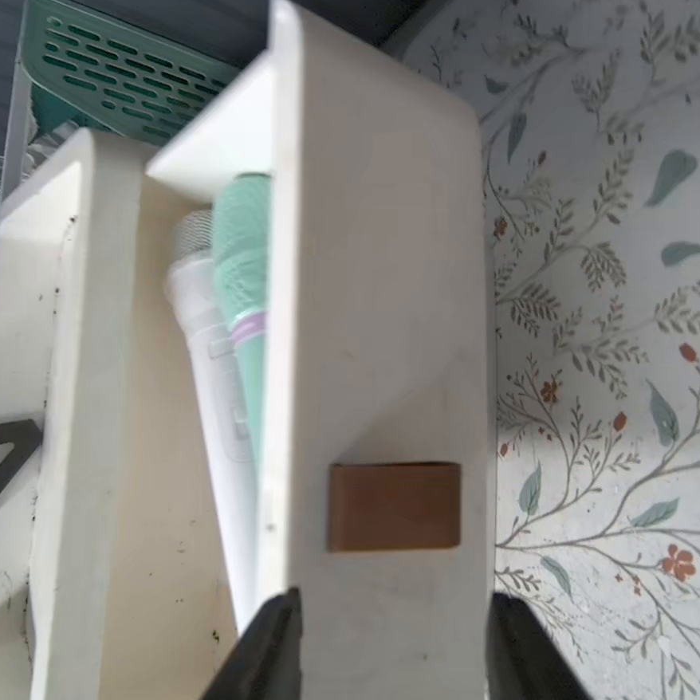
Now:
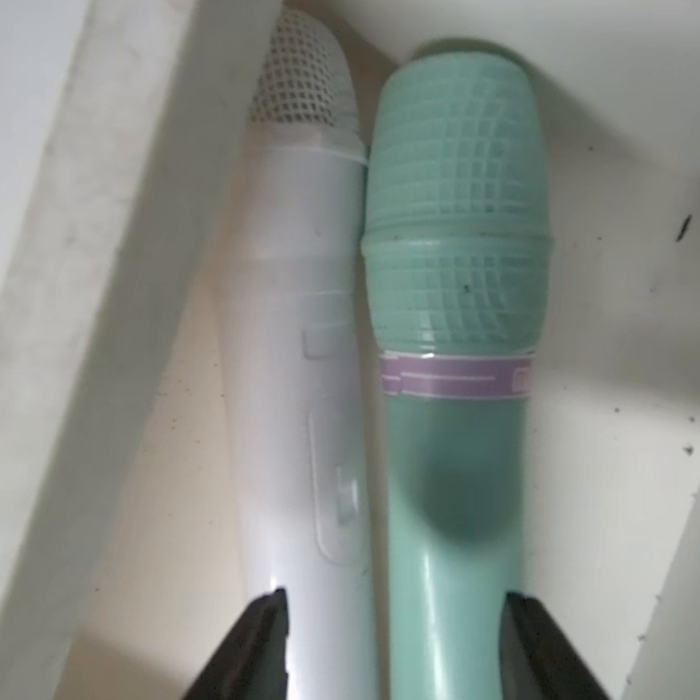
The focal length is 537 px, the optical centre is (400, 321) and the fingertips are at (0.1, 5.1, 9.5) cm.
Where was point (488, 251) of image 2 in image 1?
[232, 264]
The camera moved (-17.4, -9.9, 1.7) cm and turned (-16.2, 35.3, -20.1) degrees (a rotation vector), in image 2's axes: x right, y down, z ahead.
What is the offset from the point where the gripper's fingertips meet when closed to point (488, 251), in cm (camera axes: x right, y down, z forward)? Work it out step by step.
Match in image 1: (232, 264)
Lens distortion: small
With the camera's turn undone = (232, 264) rotated by (16.2, -35.3, 20.1) degrees = (-259, -172)
Parallax in x = -259 - 488 = -747 px
Pixels from centre = -259 - 400 = -659 px
Depth = (focal length * move right - pixels from centre * move ahead) / parallax = (537 * (-17.4) - (-659) * 1.7) / (-747) = (-9343.8 - (-1120.3)) / (-747) = -8223.5 / (-747) = 11.0 cm
Right of the camera = (x - centre x) * depth / focal length = (488 - 400) * 11.0 / 537 = 1.8 cm
Down from the camera = (y - centre y) * depth / focal length = (251 - 321) * 11.0 / 537 = -1.4 cm
Offset = (right, down, depth) - fingertips = (1.8, -1.4, 11.0) - (0.1, 5.1, 9.5) = (1.7, -6.5, 1.5) cm
If I closed now, would that point be between the fingertips? no
